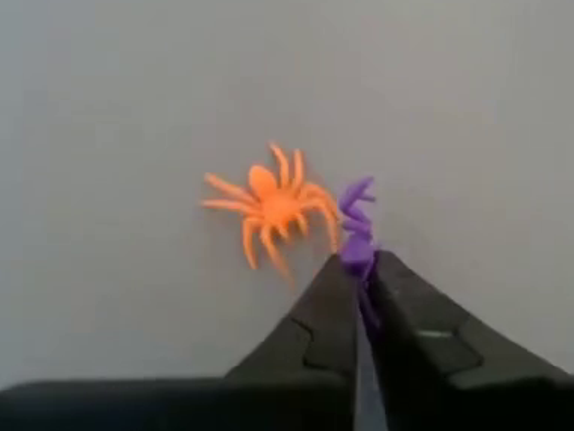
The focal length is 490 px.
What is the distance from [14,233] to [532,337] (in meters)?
0.12

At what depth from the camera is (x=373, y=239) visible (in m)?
0.12

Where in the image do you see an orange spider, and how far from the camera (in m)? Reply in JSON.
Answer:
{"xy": [269, 203], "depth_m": 0.118}

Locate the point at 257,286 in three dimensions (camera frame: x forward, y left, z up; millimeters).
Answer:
(112, 6, -16)

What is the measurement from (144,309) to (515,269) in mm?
86

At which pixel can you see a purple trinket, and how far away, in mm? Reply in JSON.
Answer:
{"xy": [355, 226], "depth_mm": 117}

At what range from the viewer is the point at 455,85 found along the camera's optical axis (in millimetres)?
135

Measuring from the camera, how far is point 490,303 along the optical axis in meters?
0.11

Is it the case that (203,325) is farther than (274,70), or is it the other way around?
(274,70)

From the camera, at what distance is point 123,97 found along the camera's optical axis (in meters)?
0.13

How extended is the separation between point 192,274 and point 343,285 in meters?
0.04

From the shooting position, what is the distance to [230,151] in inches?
4.93

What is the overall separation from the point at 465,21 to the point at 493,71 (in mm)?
20

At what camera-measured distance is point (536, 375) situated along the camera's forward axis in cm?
5.6

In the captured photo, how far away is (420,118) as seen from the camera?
131mm

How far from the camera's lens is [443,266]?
11.4cm

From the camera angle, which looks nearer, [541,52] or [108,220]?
[108,220]

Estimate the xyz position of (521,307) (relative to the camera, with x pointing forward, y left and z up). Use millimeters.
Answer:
(111, -54, -21)
